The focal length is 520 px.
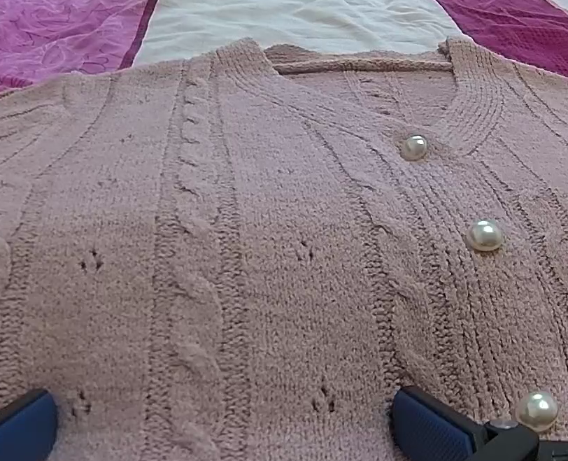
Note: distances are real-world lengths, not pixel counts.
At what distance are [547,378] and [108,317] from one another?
0.439ft

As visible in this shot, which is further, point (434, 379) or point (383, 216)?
point (383, 216)

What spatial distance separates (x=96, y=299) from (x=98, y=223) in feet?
0.12

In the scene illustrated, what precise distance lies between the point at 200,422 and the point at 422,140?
0.17m

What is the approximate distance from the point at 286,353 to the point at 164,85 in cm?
21.7

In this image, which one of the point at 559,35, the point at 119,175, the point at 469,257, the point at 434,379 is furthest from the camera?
the point at 559,35

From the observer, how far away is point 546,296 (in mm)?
162

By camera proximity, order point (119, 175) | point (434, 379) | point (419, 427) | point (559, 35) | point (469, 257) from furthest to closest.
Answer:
point (559, 35) → point (119, 175) → point (469, 257) → point (434, 379) → point (419, 427)

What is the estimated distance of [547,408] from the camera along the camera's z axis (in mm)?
127

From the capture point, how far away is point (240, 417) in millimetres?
126

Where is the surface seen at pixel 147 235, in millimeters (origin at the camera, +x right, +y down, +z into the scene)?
(-46, 1, 171)

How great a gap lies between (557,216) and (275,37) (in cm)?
28.0

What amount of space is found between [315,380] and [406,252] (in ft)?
0.19

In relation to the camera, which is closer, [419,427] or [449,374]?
[419,427]

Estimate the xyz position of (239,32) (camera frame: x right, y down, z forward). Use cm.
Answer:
(-3.3, -16.4, 40.7)

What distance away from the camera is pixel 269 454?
0.393 ft

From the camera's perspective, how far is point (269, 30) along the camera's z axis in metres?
0.41

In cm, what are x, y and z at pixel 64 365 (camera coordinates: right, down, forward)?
(-6.1, 3.7, 13.3)

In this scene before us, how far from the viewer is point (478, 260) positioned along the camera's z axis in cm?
17.0

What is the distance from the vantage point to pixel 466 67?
0.34 metres

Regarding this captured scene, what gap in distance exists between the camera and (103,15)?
0.45 metres

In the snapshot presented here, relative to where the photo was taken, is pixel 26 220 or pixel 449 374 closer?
pixel 449 374

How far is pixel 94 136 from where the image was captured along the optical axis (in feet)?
0.80
